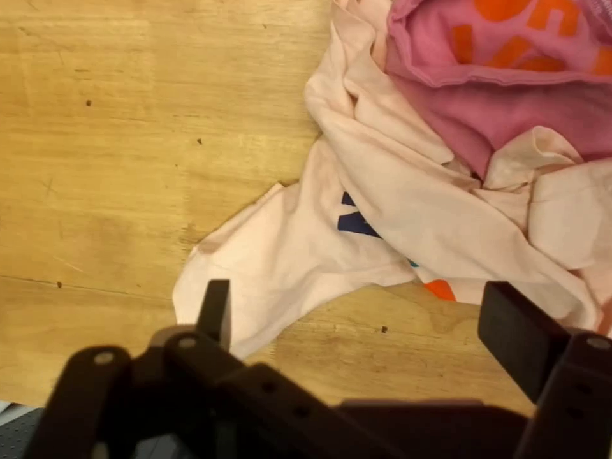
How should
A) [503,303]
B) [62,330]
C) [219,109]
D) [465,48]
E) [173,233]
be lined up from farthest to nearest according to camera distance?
1. [62,330]
2. [173,233]
3. [219,109]
4. [465,48]
5. [503,303]

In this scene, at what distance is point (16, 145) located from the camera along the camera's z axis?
381mm

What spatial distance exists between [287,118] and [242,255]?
0.107 meters

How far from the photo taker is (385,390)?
0.422 m

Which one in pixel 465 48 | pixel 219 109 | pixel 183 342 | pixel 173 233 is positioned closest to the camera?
pixel 183 342

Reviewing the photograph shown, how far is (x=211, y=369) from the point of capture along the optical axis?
0.101 meters

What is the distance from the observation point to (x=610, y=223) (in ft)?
0.911

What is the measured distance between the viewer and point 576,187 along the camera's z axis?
0.272 metres

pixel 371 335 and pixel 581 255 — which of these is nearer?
pixel 581 255

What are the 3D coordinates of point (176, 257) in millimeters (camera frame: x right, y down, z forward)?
(-113, 25, 400)

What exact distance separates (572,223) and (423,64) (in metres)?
0.125

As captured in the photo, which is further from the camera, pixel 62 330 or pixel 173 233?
pixel 62 330

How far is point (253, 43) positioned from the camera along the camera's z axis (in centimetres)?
33.0

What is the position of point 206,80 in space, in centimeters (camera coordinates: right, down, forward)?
(-7.4, -11.1, 34.3)

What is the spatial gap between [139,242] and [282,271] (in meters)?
0.142

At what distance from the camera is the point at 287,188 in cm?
35.1

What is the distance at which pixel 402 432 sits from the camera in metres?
0.089

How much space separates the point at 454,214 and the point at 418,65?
9.1cm

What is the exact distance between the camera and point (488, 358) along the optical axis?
0.398 meters

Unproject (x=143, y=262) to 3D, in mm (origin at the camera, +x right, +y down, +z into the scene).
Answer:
(-145, 30, 406)

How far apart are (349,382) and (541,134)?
26.1 centimetres

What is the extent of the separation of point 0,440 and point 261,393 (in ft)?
4.104

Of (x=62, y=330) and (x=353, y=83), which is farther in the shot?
(x=62, y=330)
